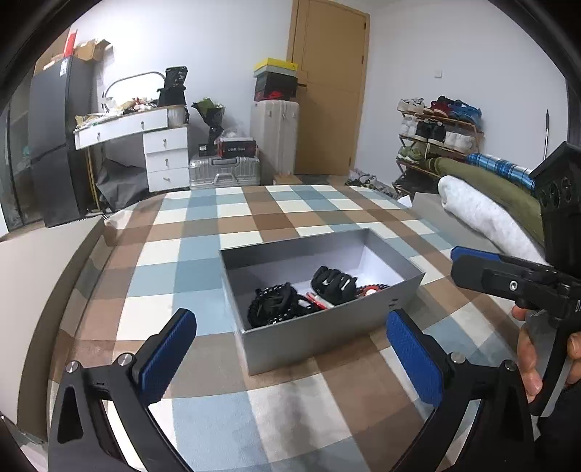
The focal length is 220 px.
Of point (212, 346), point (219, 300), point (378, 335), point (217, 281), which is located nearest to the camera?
point (212, 346)

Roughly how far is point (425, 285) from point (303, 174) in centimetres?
215.7

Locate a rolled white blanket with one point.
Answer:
(483, 217)

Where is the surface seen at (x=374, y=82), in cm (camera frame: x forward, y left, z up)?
(173.1, -87.2, 171.7)

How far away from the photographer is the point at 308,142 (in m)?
2.09

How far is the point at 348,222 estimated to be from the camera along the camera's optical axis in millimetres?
425

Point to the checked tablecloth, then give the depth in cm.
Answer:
[203,254], 29.5 cm

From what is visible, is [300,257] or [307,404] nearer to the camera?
[307,404]

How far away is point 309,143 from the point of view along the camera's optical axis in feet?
6.87

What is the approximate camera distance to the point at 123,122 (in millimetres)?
1046

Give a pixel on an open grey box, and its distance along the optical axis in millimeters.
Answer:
[312, 341], 163 millimeters

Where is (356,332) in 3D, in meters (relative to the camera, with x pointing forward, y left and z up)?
(0.188, -0.060, -0.077)

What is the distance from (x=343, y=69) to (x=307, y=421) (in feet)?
8.49

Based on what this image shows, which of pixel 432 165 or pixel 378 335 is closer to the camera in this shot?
pixel 378 335

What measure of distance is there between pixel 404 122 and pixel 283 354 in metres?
1.78

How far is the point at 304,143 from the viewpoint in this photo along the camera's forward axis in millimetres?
2081

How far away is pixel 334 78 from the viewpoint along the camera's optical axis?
69.28 inches

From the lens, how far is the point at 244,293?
23.1 centimetres

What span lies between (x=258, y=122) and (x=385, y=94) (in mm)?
1295

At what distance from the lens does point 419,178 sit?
57.98 inches
